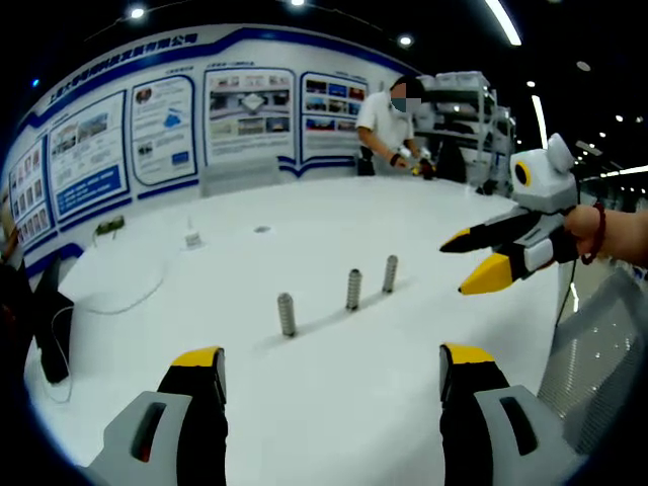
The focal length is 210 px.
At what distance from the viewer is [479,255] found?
39.3 cm

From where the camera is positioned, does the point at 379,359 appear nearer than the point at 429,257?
Yes

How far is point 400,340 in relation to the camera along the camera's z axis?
0.721ft

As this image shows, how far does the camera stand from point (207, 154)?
1688mm

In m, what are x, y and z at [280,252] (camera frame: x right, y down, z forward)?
(-0.091, 0.009, 0.408)

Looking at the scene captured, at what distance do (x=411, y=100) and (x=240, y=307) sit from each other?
1.510 metres

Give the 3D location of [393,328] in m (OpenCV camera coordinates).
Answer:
(0.078, 0.097, 0.238)

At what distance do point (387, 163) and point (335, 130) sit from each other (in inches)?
47.97

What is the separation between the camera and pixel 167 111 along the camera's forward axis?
1.263 m

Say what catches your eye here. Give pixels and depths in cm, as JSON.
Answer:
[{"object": "person", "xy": [390, 126], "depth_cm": 128.1}]

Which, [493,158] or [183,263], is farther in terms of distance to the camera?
[493,158]

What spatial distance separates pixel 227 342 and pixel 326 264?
0.691ft

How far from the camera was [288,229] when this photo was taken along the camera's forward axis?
51.4 cm

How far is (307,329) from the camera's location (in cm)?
23.9

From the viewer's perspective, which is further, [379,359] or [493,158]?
[493,158]

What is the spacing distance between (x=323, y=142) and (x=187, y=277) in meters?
2.360

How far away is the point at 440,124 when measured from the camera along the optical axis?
1888mm

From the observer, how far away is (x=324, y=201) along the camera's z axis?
75.0cm
